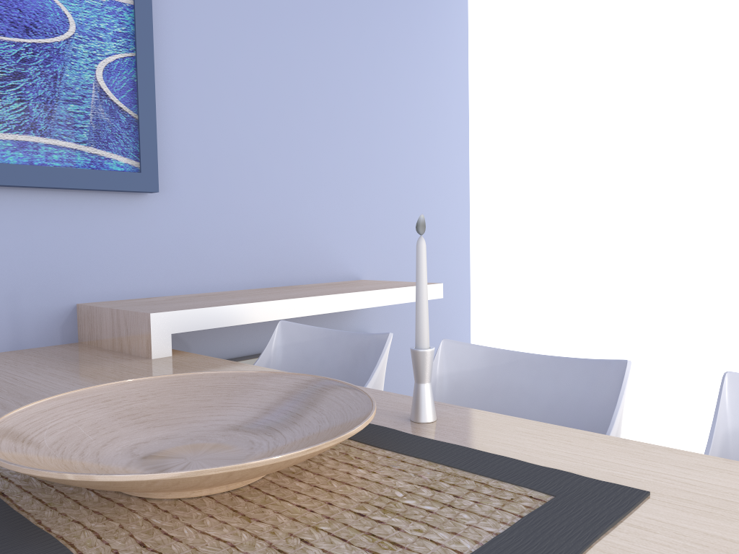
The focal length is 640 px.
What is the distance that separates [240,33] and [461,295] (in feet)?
5.95

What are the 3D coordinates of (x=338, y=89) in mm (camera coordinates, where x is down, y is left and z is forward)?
(-825, 135, 2808)

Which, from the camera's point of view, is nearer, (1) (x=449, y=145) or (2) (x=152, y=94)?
(2) (x=152, y=94)

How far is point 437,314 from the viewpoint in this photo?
11.1 feet

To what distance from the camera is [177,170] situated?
2247mm

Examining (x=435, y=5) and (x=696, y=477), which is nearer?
(x=696, y=477)

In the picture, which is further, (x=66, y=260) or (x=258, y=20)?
(x=258, y=20)

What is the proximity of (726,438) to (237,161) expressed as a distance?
1890 mm

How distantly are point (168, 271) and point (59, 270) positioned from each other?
1.20 ft

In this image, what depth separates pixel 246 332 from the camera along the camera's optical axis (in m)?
2.48

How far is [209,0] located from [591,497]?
219 cm

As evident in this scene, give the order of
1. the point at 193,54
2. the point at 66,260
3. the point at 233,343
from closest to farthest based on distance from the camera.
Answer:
the point at 66,260
the point at 193,54
the point at 233,343

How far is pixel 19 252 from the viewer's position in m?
1.88

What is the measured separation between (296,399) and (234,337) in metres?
1.48

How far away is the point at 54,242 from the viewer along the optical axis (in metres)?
1.95

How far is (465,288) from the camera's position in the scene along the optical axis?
140 inches

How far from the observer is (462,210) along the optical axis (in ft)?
11.6

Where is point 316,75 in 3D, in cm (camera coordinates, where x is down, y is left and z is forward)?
(-85, 22, 271)

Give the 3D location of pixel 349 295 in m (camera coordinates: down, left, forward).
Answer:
(0.06, 0.07, 2.24)

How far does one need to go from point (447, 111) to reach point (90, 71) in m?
1.94

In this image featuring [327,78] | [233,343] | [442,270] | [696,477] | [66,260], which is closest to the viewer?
[696,477]

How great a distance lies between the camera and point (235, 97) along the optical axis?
2416 millimetres

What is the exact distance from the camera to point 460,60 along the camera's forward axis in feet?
11.4
